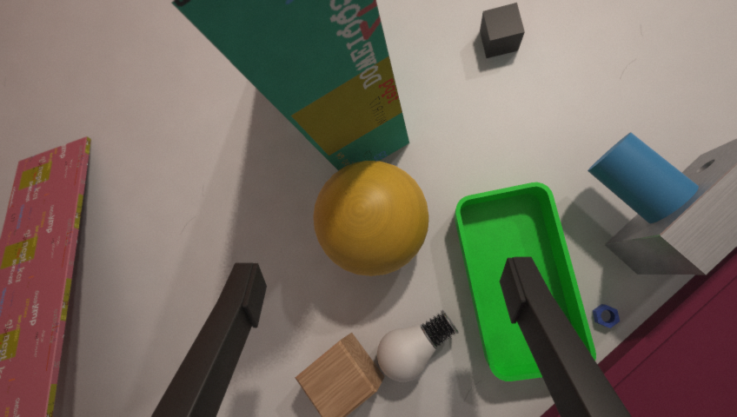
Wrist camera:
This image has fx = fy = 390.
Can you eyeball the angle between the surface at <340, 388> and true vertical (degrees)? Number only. 90
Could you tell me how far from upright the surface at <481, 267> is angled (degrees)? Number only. 90
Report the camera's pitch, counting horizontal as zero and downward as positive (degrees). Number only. 76
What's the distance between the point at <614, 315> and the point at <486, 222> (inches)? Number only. 2.9
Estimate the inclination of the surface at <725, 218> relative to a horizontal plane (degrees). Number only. 0
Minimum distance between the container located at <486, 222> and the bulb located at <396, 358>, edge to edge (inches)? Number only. 0.4
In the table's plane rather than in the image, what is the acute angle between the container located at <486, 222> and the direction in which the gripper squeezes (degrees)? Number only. 81
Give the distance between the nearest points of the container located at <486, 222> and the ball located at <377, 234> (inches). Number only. 0.6
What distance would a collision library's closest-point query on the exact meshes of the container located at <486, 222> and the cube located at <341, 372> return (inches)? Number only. 2.1
